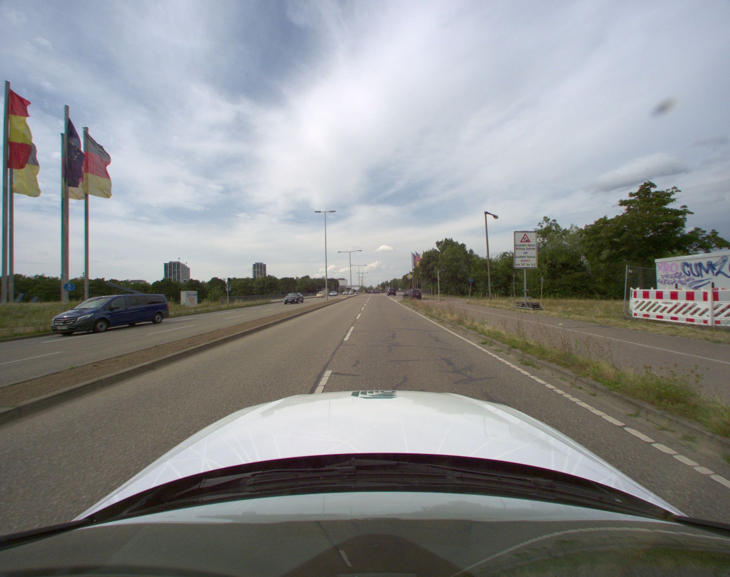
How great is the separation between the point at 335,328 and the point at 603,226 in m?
29.2

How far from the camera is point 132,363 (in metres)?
5.55

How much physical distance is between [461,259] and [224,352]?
1579 inches

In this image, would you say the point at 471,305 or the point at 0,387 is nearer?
the point at 0,387

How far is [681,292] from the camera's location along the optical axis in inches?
314

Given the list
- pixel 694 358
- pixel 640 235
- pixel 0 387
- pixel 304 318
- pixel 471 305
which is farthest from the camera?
pixel 640 235

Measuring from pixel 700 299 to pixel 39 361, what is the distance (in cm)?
1763

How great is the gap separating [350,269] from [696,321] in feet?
190

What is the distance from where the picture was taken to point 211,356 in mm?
6565

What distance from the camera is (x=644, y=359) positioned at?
5.07m

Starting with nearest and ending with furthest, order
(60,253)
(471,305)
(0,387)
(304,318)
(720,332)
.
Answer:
(0,387), (720,332), (304,318), (471,305), (60,253)

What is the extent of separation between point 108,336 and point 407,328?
1252 cm

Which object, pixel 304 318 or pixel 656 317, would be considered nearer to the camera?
pixel 656 317

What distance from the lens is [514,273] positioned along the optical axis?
39750mm

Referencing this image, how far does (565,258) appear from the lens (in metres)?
31.8

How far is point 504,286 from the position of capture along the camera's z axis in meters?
39.0

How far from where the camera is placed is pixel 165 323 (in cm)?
1665

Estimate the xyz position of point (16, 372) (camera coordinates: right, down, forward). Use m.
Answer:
(-7.79, 1.85, 6.02)

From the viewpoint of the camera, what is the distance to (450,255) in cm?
4247

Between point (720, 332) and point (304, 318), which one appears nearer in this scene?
point (720, 332)

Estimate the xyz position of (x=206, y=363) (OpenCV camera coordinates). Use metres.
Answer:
(-3.53, 1.63, 5.88)

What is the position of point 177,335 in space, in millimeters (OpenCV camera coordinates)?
(-7488, 1855, 10627)

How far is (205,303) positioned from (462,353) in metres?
36.6
